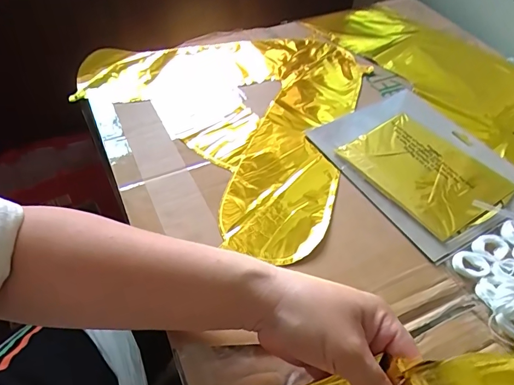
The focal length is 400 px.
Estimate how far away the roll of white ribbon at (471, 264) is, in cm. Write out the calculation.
Opposite edges: (451, 260), (491, 269)
Actual size ≈ 3.6 cm
Size in pixels = √((491 - 451)² + (269 - 260)²) = 41 px
Distance from the camera = focal length · actual size / size in pixels = 400 · 3.6 / 41 = 35.1 cm
